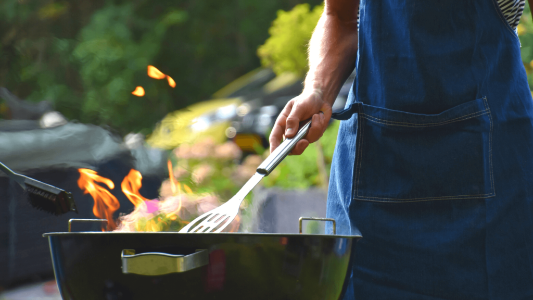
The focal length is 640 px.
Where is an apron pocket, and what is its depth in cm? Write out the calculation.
Pixel: (424, 153)
Opposite edges: (356, 159), (490, 149)
Size in pixels = sqrt((490 - 356)^2 + (159 - 149)^2) = 134 px
Actual size ≈ 26.9 cm
Depth = focal length * actual size / size in pixels = 640 * 26.9 / 134 = 128.5 cm
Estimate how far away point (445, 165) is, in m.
1.277
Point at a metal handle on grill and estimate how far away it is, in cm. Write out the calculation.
Pixel: (161, 262)
Opposite edges: (122, 263), (208, 260)
Size in pixels = sqrt((208 - 122)^2 + (263 - 260)^2) = 86 px
Actual size ≈ 13.4 cm
Depth = focal length * actual size / size in pixels = 640 * 13.4 / 86 = 99.7 cm
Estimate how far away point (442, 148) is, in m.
1.281
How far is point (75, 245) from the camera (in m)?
1.051
